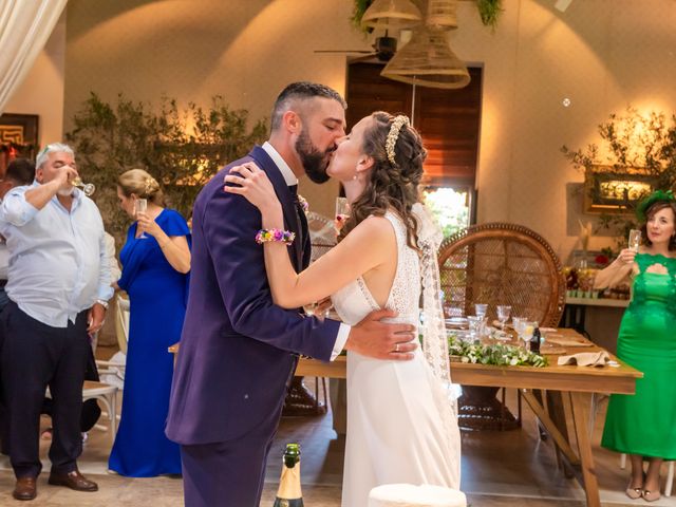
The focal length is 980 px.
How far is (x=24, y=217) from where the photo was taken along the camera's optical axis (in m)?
4.60

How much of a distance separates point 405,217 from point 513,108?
8.33 meters

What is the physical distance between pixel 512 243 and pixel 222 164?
15.7 feet

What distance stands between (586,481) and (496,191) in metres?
6.21

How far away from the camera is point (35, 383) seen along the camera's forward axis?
4.75 metres

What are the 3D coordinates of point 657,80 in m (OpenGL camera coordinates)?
(3.45, 1.87, -10.62)

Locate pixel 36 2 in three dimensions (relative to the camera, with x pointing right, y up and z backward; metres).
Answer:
(-1.28, 1.06, -4.17)

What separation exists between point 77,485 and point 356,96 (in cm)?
676

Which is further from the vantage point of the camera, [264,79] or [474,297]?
[264,79]

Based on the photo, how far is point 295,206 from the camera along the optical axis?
246 centimetres

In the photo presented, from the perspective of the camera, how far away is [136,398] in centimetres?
530

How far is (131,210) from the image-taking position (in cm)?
527

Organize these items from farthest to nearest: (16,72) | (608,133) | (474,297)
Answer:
(608,133), (474,297), (16,72)

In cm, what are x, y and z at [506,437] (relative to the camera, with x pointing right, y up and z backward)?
(113, -124, -662)

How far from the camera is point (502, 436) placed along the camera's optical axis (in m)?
6.64

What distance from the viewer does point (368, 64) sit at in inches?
427

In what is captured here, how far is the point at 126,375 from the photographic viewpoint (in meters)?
5.34

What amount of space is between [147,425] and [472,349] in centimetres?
183

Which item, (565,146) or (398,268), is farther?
(565,146)

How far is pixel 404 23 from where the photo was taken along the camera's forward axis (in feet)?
21.8

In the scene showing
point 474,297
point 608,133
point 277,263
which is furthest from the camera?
point 608,133

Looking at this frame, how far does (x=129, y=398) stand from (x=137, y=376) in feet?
0.42

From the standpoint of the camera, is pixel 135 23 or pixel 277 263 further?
pixel 135 23
